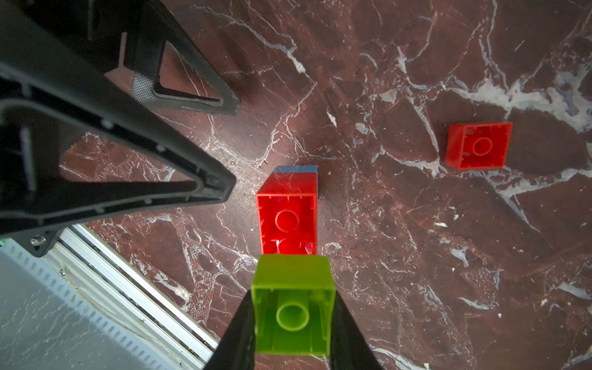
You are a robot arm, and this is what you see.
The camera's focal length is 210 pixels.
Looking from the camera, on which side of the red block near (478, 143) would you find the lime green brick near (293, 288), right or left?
Left
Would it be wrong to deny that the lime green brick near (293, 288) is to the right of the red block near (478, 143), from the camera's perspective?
No
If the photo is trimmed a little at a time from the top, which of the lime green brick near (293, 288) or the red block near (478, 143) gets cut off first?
The red block
